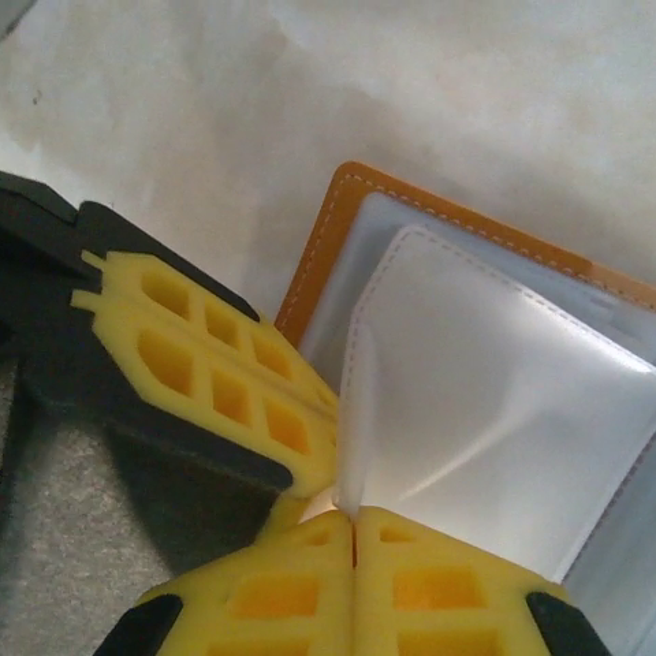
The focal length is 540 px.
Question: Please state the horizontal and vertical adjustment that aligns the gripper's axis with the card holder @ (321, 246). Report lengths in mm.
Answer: Approximately 7 millimetres to the left and 33 millimetres up.

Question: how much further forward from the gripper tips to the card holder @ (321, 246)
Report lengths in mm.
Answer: 63 millimetres more.

